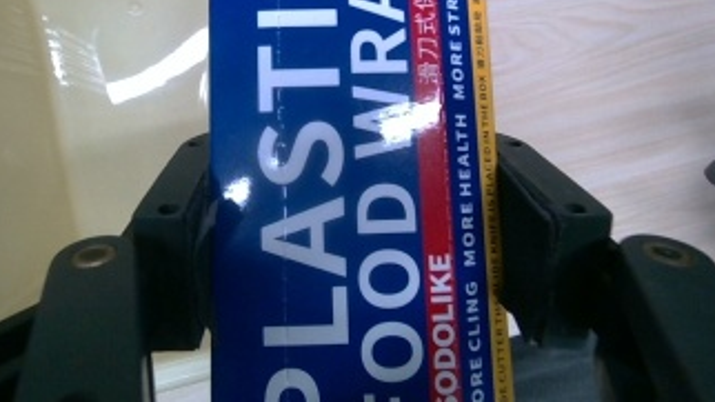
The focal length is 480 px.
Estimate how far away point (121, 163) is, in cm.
35.1
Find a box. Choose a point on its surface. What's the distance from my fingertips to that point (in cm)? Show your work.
Where the fingertips would meet: pixel (345, 167), depth ≈ 11.4 cm
Box: pixel (360, 318), depth ≈ 8.2 cm
Forward = object depth - fingertip depth = 8.2 - 11.4 = -3.2 cm
Right of the fingertips ≈ 0.0 cm
Down from the fingertips ≈ 2.4 cm
Distance = √(forward² + right² + down²) = √((-3.2)² + 0.0² + 2.4²) = 4.0 cm
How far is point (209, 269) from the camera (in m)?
0.081
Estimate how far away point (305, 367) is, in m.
0.081
